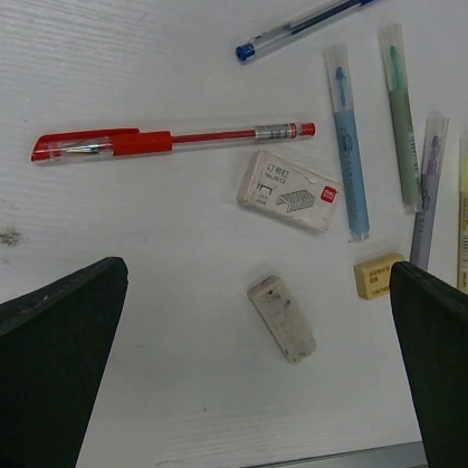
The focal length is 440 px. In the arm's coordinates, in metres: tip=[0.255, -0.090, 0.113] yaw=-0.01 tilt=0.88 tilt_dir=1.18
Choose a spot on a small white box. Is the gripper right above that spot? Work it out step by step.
Small white box: pixel (287, 191)
Where the gripper would land: (188, 233)
Offset right in the image ~ 0.052 m
Offset up in the image ~ 0.024 m
Image right, in the arm's axes = (cos(yaw), sin(yaw)) = (cos(-0.01), sin(-0.01)) = (1.000, -0.010)
Image up, in the arm's axes = (-sin(yaw), cos(yaw)) = (0.010, 1.000)
Move = offset right * image right + offset up * image up = 0.052 * (1.000, -0.010) + 0.024 * (0.010, 1.000) = (0.052, 0.023) m
Goal = tip + move = (0.255, -0.090) + (0.052, 0.023) = (0.307, -0.067) m
Distance to move = sqrt(0.052**2 + 0.023**2) = 0.057 m
Lined up (within 0.02 m)? 0.057 >= 0.02, so no
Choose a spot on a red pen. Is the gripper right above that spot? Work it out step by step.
Red pen: pixel (127, 141)
Where the gripper would land: (188, 233)
Offset right in the image ~ -0.031 m
Offset up in the image ~ 0.049 m
Image right, in the arm's axes = (cos(yaw), sin(yaw)) = (cos(-0.01), sin(-0.01)) = (1.000, -0.010)
Image up, in the arm's axes = (-sin(yaw), cos(yaw)) = (0.010, 1.000)
Move = offset right * image right + offset up * image up = -0.031 * (1.000, -0.010) + 0.049 * (0.010, 1.000) = (-0.031, 0.049) m
Goal = tip + move = (0.255, -0.090) + (-0.031, 0.049) = (0.224, -0.041) m
Distance to move = sqrt((-0.031)**2 + 0.049**2) = 0.058 m
Lined up (within 0.02 m)? 0.058 >= 0.02, so no
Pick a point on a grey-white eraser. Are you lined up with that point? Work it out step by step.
Grey-white eraser: pixel (269, 295)
Where the gripper would land: (188, 233)
Offset right in the image ~ 0.045 m
Offset up in the image ~ -0.037 m
Image right, in the arm's axes = (cos(yaw), sin(yaw)) = (cos(-0.01), sin(-0.01)) = (1.000, -0.010)
Image up, in the arm's axes = (-sin(yaw), cos(yaw)) = (0.010, 1.000)
Move = offset right * image right + offset up * image up = 0.045 * (1.000, -0.010) + (-0.037) * (0.010, 1.000) = (0.045, -0.037) m
Goal = tip + move = (0.255, -0.090) + (0.045, -0.037) = (0.300, -0.127) m
Distance to move = sqrt(0.045**2 + (-0.037)**2) = 0.058 m
Lined up (within 0.02 m)? 0.058 >= 0.02, so no
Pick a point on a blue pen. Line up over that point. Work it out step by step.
Blue pen: pixel (336, 55)
Where the gripper would land: (188, 233)
Offset right in the image ~ 0.086 m
Offset up in the image ~ 0.103 m
Image right, in the arm's axes = (cos(yaw), sin(yaw)) = (cos(-0.01), sin(-0.01)) = (1.000, -0.010)
Image up, in the arm's axes = (-sin(yaw), cos(yaw)) = (0.010, 1.000)
Move = offset right * image right + offset up * image up = 0.086 * (1.000, -0.010) + 0.103 * (0.010, 1.000) = (0.087, 0.102) m
Goal = tip + move = (0.255, -0.090) + (0.087, 0.102) = (0.342, 0.012) m
Distance to move = sqrt(0.087**2 + 0.102**2) = 0.134 m
Lined up already (within 0.02 m)? 0.134 >= 0.02, so no
